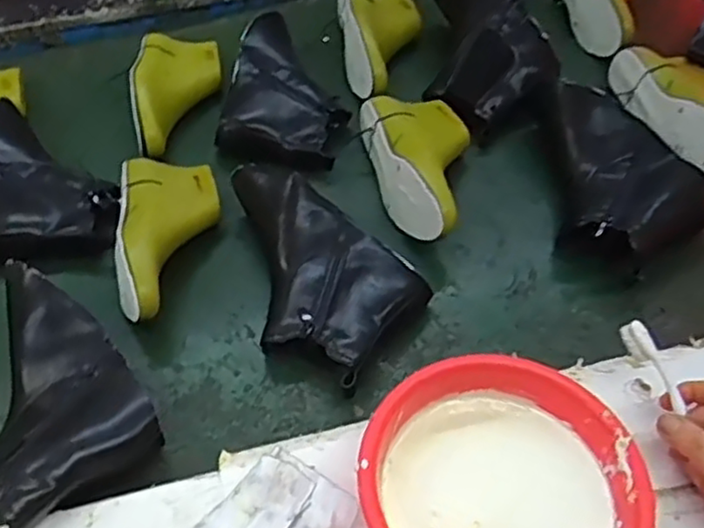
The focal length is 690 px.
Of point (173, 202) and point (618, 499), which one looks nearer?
point (618, 499)

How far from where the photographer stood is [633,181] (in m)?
0.738

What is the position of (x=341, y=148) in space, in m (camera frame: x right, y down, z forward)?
(-0.015, -0.138, 0.843)

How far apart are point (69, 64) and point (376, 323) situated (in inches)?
27.66

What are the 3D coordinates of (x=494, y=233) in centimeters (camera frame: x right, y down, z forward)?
(15.2, -3.2, 76.5)

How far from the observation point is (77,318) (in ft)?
2.032

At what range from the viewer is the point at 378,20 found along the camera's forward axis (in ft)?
3.392

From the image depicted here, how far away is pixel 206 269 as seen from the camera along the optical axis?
74.6 cm

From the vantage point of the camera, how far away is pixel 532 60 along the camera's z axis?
0.877 meters

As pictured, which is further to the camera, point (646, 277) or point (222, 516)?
point (646, 277)

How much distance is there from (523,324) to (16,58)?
819 millimetres

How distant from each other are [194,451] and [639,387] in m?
0.387

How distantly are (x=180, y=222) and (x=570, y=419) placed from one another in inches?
16.45

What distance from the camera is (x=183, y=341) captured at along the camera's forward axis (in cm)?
67.5

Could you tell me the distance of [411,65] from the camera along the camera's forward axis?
1071 millimetres

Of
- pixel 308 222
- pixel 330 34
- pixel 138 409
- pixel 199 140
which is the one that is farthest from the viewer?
pixel 330 34

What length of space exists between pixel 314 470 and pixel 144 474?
143 millimetres

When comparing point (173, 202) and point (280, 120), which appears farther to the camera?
point (280, 120)

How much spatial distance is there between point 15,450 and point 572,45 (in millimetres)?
885

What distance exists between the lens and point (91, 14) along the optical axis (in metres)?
1.022

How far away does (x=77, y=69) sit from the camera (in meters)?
1.043

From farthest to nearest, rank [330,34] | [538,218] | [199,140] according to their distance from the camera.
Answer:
1. [330,34]
2. [199,140]
3. [538,218]

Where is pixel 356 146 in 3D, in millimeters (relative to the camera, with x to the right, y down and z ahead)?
(3, -142, 854)
